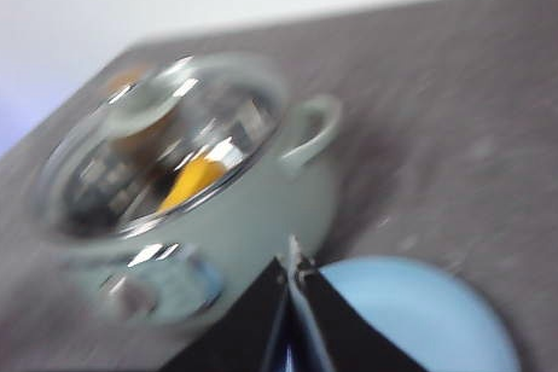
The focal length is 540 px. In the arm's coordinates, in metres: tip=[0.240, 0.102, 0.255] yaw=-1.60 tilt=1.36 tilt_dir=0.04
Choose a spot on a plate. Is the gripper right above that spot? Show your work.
Plate: at (416, 315)
Where the gripper would land: below the picture
Error right in the picture ≈ 0.020 m
Error up in the picture ≈ 0.167 m
Picture right, in the arm's axes = (cos(yaw), sin(yaw)) = (cos(-1.60), sin(-1.60)) = (-0.029, -1.000)
Picture up, in the arm's axes = (-sin(yaw), cos(yaw)) = (1.000, -0.029)
Move = error right * picture right + error up * picture up = 0.020 * (-0.029, -1.000) + 0.167 * (1.000, -0.029) = (0.166, -0.025) m
Goal = tip + move = (0.240, 0.102) + (0.166, -0.025) = (0.406, 0.077) m
Distance to move = sqrt(0.166^2 + (-0.025)^2) = 0.168 m
Lined up (within 0.02 m)? 0.168 >= 0.02, so no
